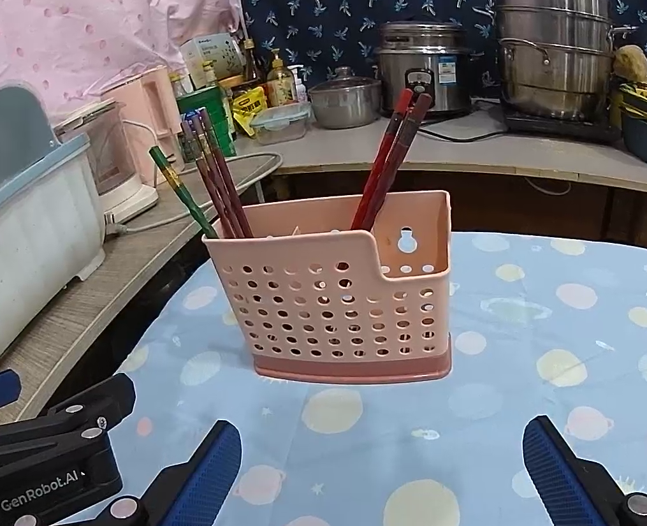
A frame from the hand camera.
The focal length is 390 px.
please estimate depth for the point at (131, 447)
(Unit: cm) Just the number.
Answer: 31.5
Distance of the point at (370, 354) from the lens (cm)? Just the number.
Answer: 31.5
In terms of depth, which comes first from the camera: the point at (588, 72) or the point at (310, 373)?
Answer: point at (310, 373)
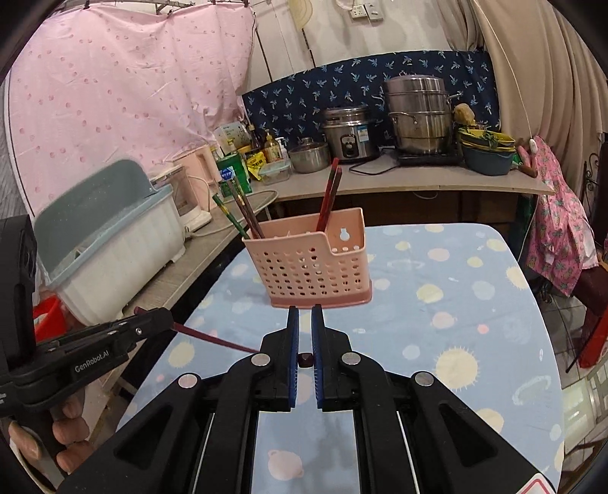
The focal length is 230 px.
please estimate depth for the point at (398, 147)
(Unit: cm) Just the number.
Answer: 85.8
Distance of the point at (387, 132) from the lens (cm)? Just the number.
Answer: 110.1
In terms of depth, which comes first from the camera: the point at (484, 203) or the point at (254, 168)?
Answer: point at (484, 203)
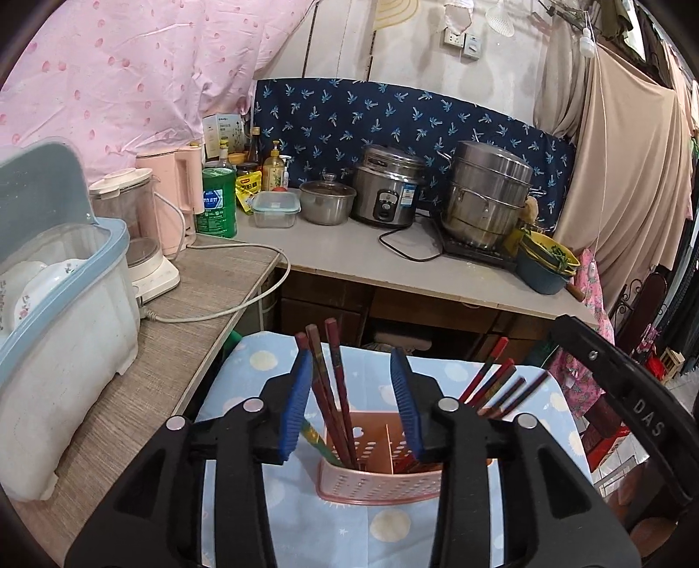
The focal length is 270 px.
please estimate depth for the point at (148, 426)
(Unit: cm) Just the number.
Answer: 22.1
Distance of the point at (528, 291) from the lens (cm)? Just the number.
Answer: 72.3
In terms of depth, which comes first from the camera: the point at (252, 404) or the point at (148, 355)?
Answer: point at (252, 404)
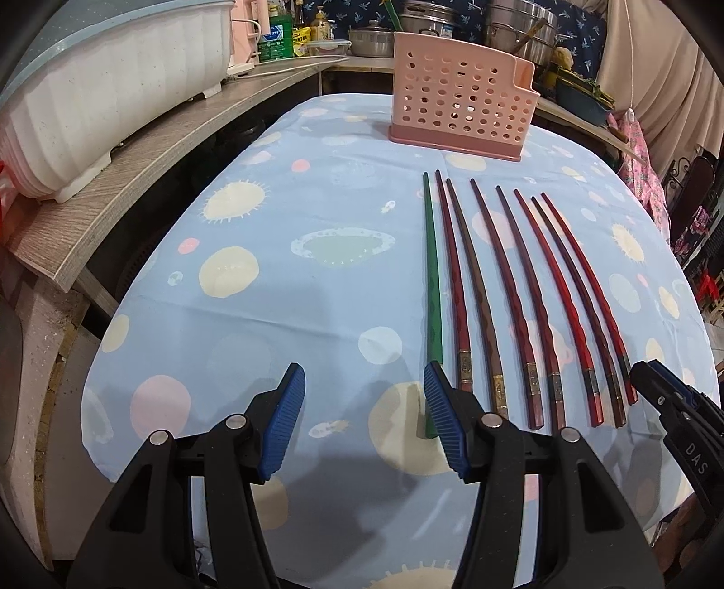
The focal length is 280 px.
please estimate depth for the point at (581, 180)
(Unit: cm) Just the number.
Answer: 29.9
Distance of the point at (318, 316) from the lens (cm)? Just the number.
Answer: 16.5
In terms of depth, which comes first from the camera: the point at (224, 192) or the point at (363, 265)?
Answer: point at (363, 265)
